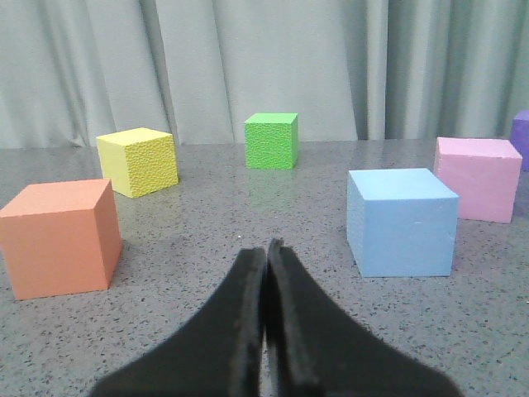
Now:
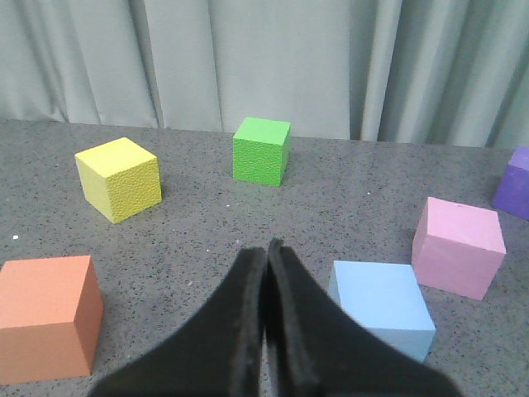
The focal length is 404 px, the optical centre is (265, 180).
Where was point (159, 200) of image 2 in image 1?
[176, 182]
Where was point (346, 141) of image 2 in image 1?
[354, 141]
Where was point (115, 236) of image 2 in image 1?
[133, 205]
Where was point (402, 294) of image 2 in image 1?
[421, 182]
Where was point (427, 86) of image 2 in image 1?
[424, 82]
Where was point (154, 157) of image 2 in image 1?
[170, 134]
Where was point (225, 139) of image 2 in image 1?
[237, 146]
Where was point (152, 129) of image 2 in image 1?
hidden
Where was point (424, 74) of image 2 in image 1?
[419, 70]
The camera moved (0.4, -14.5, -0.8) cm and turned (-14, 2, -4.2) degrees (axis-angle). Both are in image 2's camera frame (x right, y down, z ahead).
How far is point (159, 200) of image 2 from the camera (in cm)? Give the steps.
In image 1: (176, 182)
Lens distortion: small
Without the rotation = (176, 182) rotated by (14, -2, 4.2) degrees = (162, 74)
Disparity in y = 74 - 200 = -126 px
Pixels from centre = 74 - 180 = -106 px
Depth = (focal length * move down - pixels from centre * move ahead) / disparity = (404 * (-14.5) - (-106) * (-0.8)) / (-126) = (-5858 - 84.8) / (-126) = -5942.8 / (-126) = 47.2 cm
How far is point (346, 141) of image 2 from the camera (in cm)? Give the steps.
In image 1: (354, 141)
Lens distortion: small
Without the rotation = (354, 141) rotated by (14, -2, 4.2) degrees = (350, 44)
Disparity in y = 44 - 141 = -97 px
Pixels from centre = 44 - 180 = -136 px
Depth = (focal length * move down - pixels from centre * move ahead) / disparity = (404 * (-14.5) - (-136) * (-0.8)) / (-97) = (-5858 - 108.8) / (-97) = -5966.8 / (-97) = 61.5 cm
